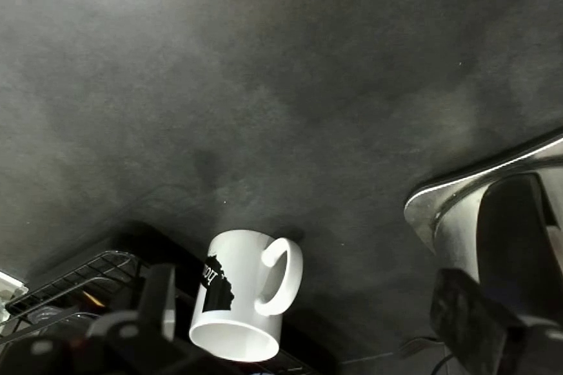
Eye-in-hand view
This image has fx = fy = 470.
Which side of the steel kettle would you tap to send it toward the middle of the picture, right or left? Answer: right
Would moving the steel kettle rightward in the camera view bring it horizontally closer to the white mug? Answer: no
